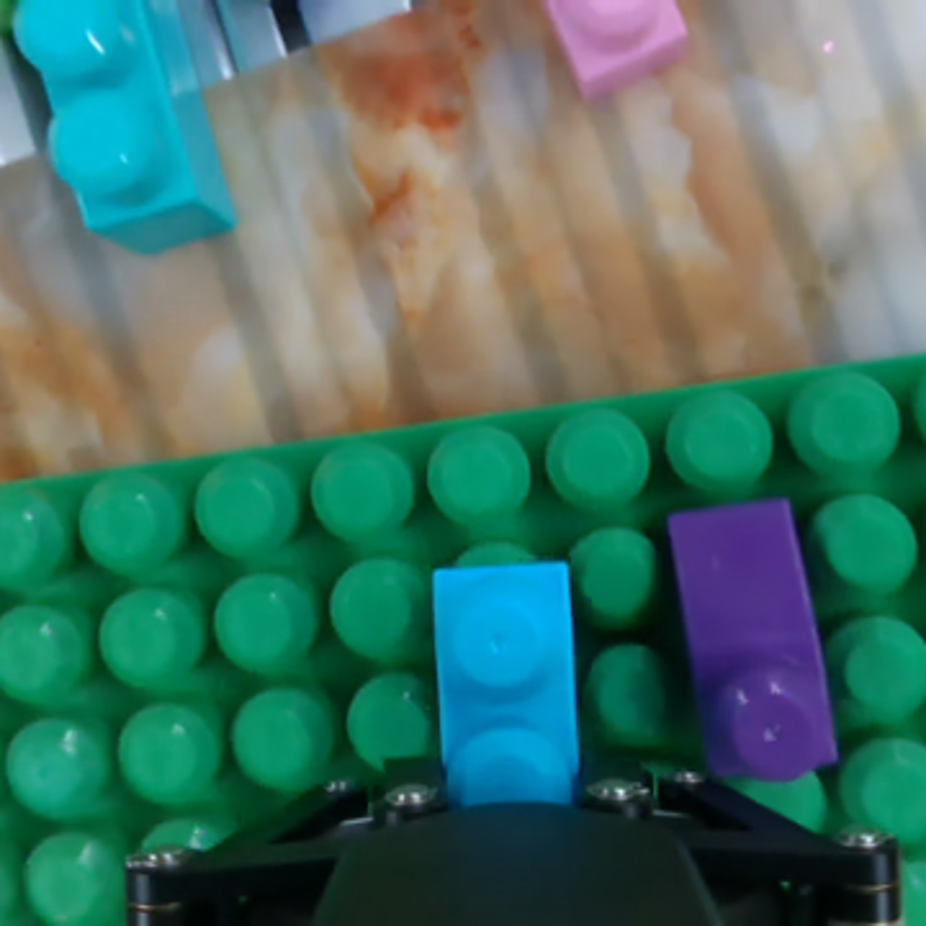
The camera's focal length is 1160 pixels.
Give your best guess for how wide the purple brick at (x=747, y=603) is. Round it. The purple brick at (x=747, y=603) is roughly 0.03m across.
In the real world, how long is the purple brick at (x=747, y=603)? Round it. The longest side of the purple brick at (x=747, y=603) is approximately 0.07m.
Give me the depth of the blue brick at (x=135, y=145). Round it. The picture puts the blue brick at (x=135, y=145) at a depth of 0.29m.
